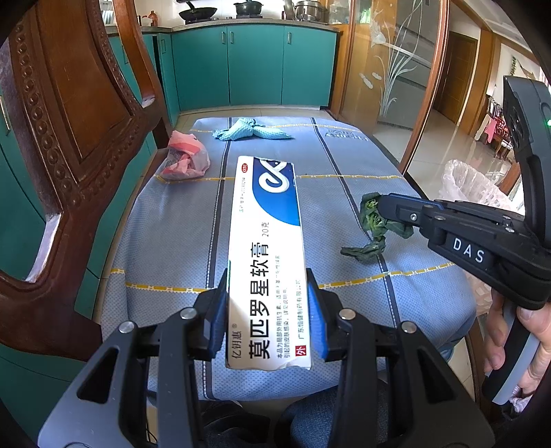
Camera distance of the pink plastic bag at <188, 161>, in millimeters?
Somewhere near 249 mm.

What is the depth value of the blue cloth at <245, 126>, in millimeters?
340 mm from the camera.

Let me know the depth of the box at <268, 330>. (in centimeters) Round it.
Close to 9 cm.

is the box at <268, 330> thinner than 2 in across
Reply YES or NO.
YES

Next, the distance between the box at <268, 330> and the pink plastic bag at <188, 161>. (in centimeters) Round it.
It's about 23 cm.

